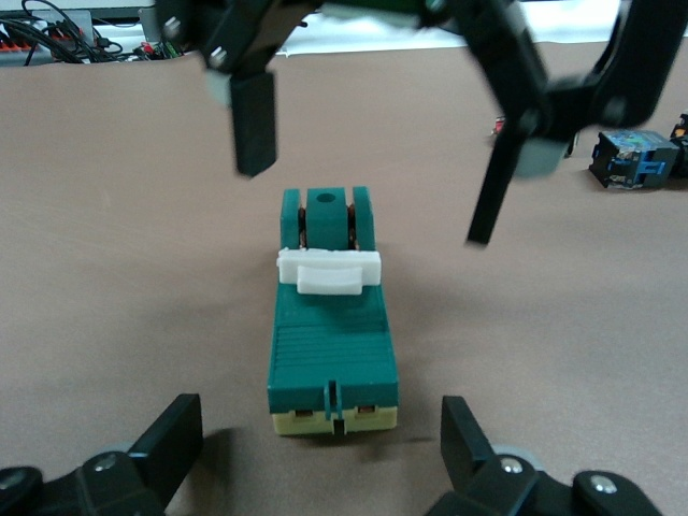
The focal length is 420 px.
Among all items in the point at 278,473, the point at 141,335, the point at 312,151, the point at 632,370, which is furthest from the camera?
the point at 312,151

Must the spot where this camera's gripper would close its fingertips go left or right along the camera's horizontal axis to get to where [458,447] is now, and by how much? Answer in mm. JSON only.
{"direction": "right", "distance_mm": 44}

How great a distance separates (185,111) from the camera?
1.450ft

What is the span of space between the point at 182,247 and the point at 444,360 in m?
0.163

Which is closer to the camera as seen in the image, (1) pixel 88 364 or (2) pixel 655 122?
(1) pixel 88 364

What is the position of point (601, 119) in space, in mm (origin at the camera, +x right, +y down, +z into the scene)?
(80, -45, 130)

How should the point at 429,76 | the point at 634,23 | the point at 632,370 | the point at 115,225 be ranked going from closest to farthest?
the point at 634,23
the point at 632,370
the point at 115,225
the point at 429,76

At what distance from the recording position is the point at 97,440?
15.1 cm

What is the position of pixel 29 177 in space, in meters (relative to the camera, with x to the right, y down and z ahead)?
(-0.249, -0.066, 0.323)

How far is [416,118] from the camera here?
413 mm

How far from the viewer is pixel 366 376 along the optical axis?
13.6 cm

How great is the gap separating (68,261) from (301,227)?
0.148 m

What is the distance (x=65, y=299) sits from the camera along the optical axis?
0.694 ft

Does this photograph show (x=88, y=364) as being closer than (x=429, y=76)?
Yes

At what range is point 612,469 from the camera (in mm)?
140

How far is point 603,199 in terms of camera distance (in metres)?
0.283

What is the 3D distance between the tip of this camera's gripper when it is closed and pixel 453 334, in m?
0.070

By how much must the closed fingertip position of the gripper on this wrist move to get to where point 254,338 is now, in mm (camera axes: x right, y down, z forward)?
(-32, -28, 25)

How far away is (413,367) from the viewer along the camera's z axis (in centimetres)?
17.5

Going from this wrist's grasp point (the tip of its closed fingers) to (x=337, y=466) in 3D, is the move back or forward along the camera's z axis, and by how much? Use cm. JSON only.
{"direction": "back", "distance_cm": 2.2}

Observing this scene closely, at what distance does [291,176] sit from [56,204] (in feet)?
0.543

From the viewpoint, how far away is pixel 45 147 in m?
0.370

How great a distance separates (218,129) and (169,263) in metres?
0.209

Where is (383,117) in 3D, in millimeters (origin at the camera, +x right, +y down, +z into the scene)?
(36, -146, 418)

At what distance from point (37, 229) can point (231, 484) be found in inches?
8.84

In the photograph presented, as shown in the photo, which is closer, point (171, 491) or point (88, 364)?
point (171, 491)

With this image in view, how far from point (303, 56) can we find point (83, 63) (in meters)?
0.332
